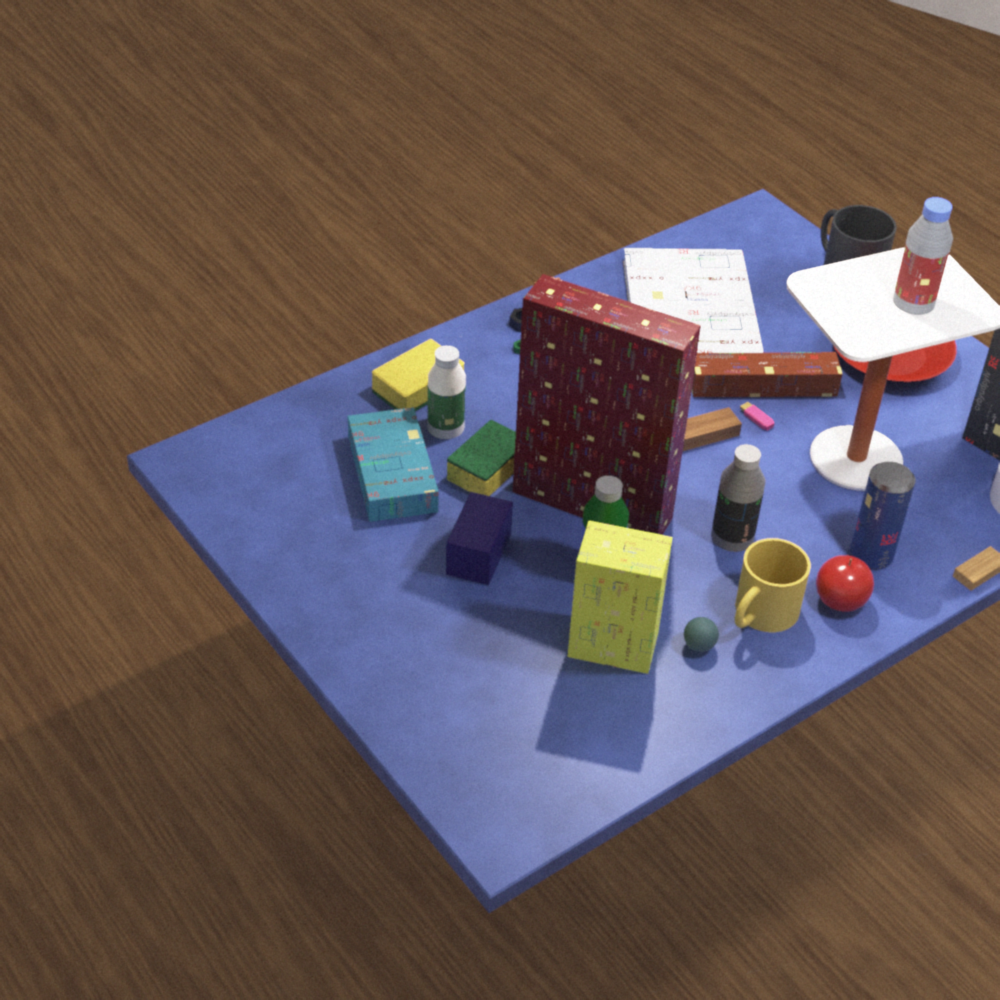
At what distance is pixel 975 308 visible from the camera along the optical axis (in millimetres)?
1983

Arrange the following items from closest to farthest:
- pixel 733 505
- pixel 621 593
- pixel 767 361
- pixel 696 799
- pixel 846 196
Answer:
pixel 621 593, pixel 733 505, pixel 767 361, pixel 696 799, pixel 846 196

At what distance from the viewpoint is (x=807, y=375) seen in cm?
223.3

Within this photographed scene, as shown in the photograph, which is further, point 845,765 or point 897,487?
point 845,765

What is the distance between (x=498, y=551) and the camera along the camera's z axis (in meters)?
2.004

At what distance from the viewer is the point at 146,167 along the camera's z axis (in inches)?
146.00

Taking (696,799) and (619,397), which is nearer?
(619,397)

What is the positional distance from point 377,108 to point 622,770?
2.450 m

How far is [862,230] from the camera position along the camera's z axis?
7.933ft

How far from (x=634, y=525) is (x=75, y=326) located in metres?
1.644

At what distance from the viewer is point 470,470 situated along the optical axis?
81.95 inches

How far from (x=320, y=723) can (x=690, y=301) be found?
87.0 centimetres

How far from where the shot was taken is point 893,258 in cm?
204.9

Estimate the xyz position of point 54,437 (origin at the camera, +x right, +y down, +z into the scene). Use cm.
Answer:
(-80.8, -11.3, 307.9)

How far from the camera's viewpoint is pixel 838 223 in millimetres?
2398

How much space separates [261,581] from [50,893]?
713mm

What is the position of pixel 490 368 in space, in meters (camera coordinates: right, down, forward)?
(-0.013, -0.177, 2.281)
